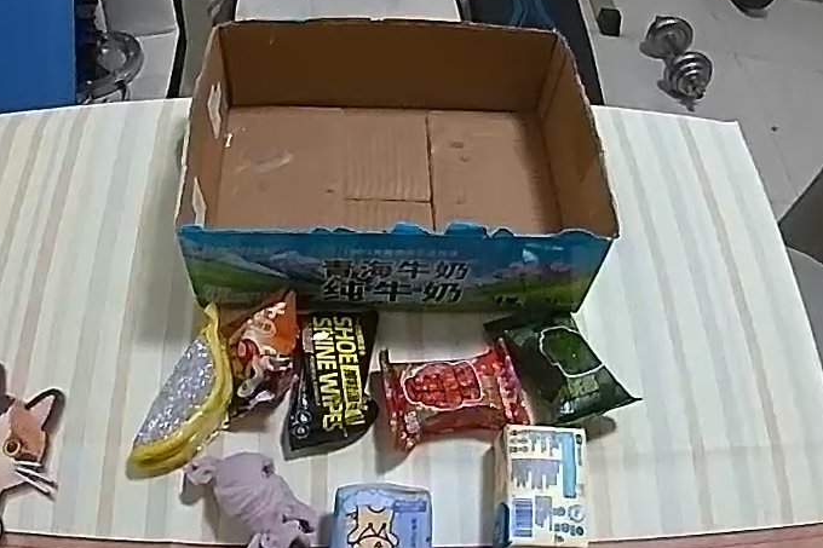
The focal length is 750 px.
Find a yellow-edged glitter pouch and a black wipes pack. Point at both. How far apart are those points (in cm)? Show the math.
Yellow-edged glitter pouch: pixel (177, 403), depth: about 57.0 cm
Black wipes pack: pixel (337, 381), depth: about 58.0 cm
Offset in the image plane: about 12.5 cm
Depth offset = 58.0 - 57.0 = 1.0 cm
Total distance = sqrt(offset in the image plane^2 + depth offset^2) = sqrt(12.5^2 + 1.0^2) = 12.5 cm
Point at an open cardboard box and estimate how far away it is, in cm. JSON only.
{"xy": [395, 149], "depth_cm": 71.2}
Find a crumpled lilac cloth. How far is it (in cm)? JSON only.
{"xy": [255, 512], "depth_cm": 52.0}
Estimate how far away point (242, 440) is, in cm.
58.5
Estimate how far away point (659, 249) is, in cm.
66.9
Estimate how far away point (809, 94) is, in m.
1.767
